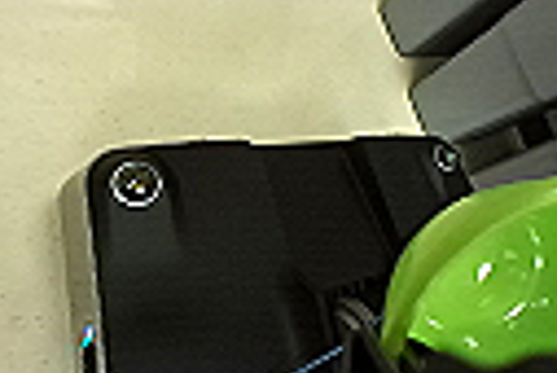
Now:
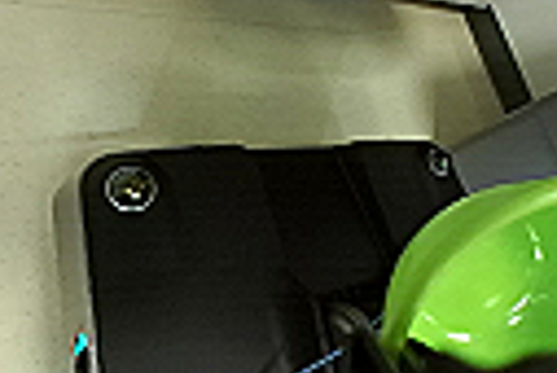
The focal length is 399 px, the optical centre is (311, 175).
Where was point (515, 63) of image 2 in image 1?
hidden
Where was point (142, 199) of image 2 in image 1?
[146, 195]
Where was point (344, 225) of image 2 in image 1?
[348, 220]
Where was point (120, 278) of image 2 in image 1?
[126, 273]
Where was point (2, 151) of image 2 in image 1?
[5, 147]
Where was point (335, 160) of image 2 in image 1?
[339, 155]
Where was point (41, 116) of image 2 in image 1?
[44, 112]
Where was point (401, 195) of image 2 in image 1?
[405, 189]
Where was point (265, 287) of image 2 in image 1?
[271, 282]
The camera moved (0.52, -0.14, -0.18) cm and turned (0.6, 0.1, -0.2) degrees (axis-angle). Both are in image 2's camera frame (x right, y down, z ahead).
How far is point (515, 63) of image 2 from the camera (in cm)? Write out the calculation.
Same point in image 1: hidden, so can't triangulate
Estimated depth ~ 158.2 cm
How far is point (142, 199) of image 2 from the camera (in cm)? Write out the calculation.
Same point in image 1: (146, 195)
Lens distortion: small
With the camera's turn undone = (146, 195) rotated by (-0.6, -0.1, 0.2) degrees = (145, 199)
Disparity in x = 145 - 142 = 3 px, too small to triangulate
Estimated depth ~ 45.8 cm
